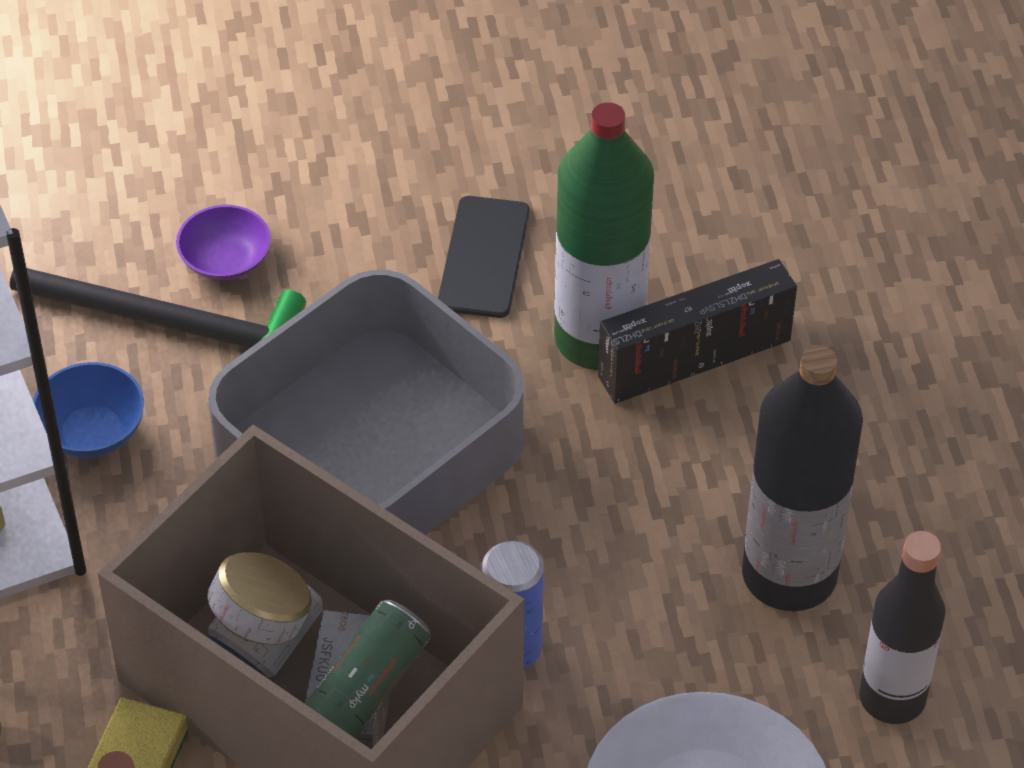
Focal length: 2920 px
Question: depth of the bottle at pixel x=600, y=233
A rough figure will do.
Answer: 9 ft.

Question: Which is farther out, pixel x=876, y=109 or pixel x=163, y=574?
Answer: Pixel x=876, y=109.

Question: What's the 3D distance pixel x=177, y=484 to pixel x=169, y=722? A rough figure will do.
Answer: 1 ft.

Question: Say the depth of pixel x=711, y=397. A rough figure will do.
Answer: 9 ft.

